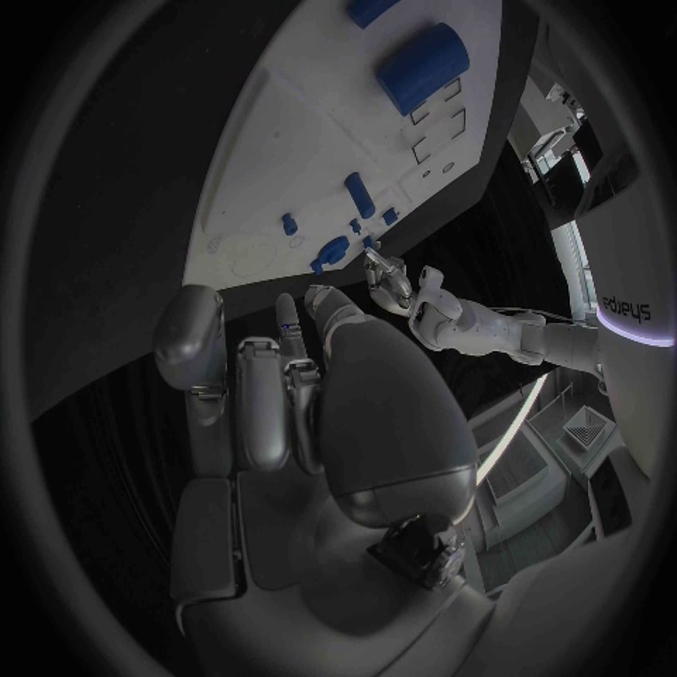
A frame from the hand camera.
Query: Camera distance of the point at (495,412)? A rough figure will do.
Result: About 171 cm
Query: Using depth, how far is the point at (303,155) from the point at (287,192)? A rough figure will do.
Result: About 3 cm
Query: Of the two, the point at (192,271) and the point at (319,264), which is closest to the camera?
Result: The point at (192,271)
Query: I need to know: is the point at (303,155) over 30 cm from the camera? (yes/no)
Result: No
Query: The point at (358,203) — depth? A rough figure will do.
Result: About 16 cm
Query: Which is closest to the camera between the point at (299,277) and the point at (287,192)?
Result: The point at (287,192)
